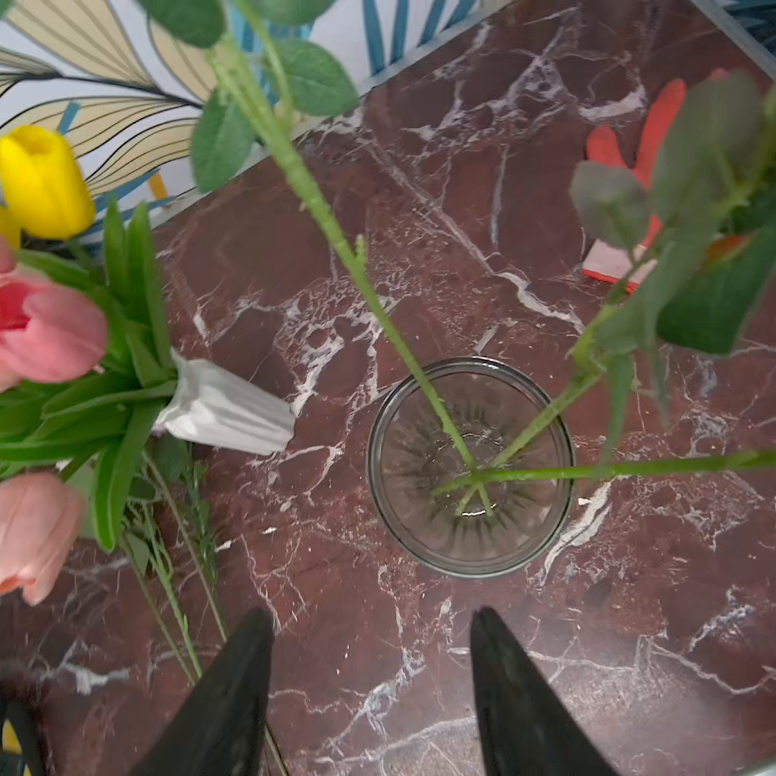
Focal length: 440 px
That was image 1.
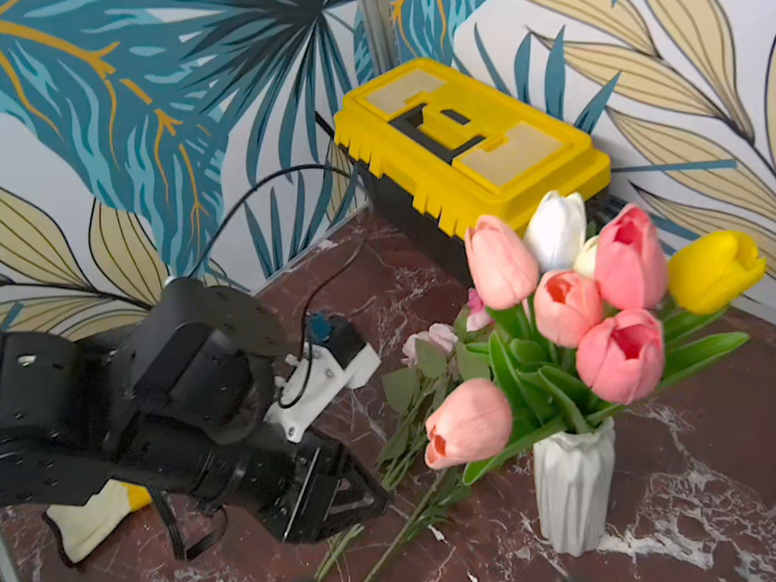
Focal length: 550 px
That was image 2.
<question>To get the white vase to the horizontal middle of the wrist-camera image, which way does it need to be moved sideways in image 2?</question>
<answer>Left</answer>
